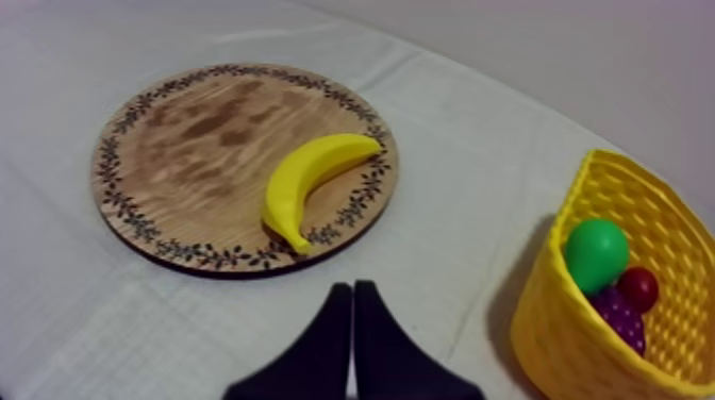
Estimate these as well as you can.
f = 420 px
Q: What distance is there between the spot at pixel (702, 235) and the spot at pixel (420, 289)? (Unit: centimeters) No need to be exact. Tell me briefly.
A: About 28 cm, straight-line.
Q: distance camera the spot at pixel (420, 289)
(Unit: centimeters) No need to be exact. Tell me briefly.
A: Close to 32 cm.
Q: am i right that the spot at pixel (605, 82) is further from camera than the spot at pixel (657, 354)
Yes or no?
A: Yes
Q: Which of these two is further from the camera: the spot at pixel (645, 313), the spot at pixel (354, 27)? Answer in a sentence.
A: The spot at pixel (354, 27), it's more distant.
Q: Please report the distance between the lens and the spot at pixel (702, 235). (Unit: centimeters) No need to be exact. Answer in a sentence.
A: That's 30 cm.
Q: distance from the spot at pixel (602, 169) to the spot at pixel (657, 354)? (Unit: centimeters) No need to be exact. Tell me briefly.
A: approx 18 cm
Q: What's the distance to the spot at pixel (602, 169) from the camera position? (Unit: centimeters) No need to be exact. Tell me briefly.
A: Roughly 34 cm from the viewpoint.
